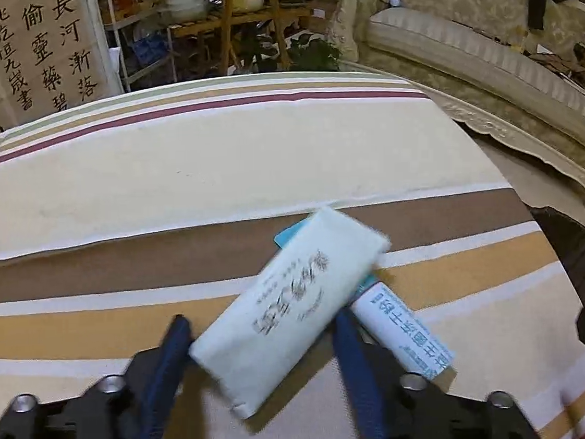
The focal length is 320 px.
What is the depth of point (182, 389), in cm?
10.8
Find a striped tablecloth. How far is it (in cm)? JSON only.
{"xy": [101, 215], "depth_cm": 16.2}
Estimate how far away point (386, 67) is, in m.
1.238
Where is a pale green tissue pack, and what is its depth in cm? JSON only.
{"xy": [291, 309], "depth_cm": 11.3}
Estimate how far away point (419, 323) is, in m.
0.109
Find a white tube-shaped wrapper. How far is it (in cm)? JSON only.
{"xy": [406, 332], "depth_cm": 10.8}
